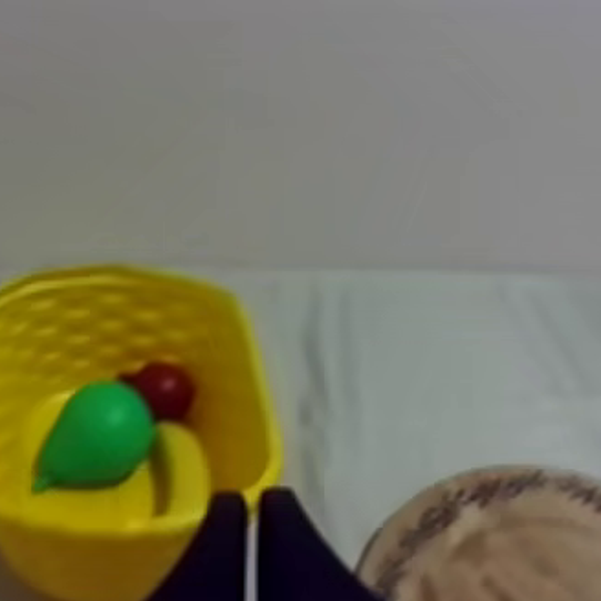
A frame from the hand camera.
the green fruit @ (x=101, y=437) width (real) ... 80 millimetres.
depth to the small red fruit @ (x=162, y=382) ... 545 millimetres.
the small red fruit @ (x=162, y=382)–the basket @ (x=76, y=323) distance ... 80 millimetres.
